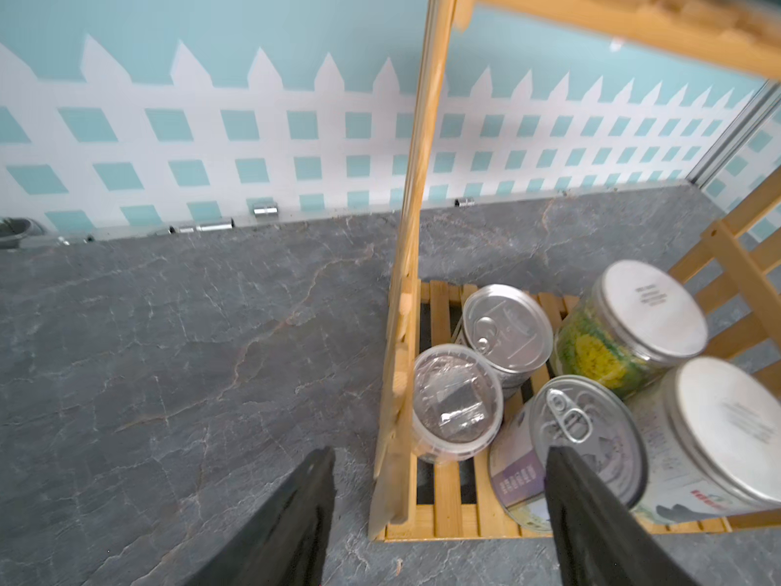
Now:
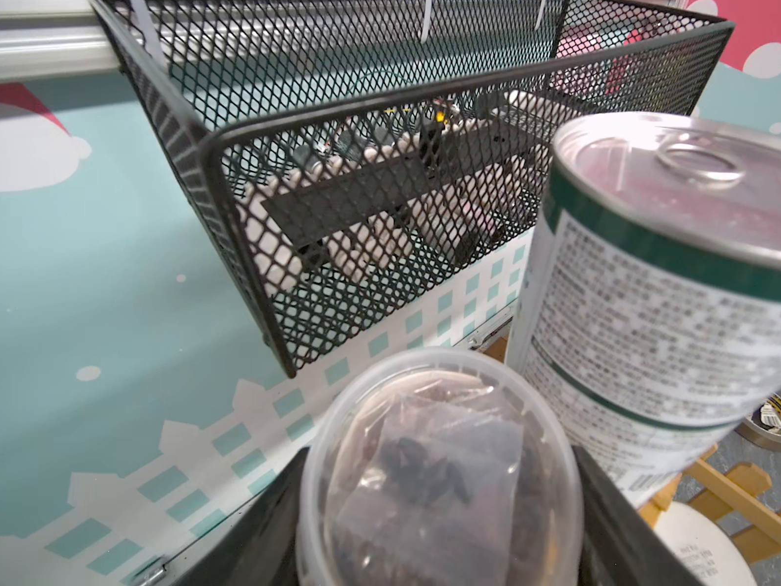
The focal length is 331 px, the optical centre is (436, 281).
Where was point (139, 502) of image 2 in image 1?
[282, 128]
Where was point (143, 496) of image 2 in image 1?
[286, 123]
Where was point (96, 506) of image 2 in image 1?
[258, 100]
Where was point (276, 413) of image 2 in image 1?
[393, 128]
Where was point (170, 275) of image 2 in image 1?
out of view
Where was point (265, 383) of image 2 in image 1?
[401, 82]
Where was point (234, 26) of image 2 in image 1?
out of view
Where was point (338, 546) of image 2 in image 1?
moved
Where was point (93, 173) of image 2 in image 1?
out of view
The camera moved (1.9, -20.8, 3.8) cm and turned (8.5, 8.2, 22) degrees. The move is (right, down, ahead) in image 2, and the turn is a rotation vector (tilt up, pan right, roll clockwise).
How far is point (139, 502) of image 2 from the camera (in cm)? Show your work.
Match in image 1: (282, 128)
Lens distortion: small, but non-square pixels can throw off triangulation
Depth ≈ 29.8 cm
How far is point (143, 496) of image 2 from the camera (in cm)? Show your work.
Match in image 1: (286, 123)
Lens distortion: small, but non-square pixels can throw off triangulation
Depth ≈ 29.8 cm
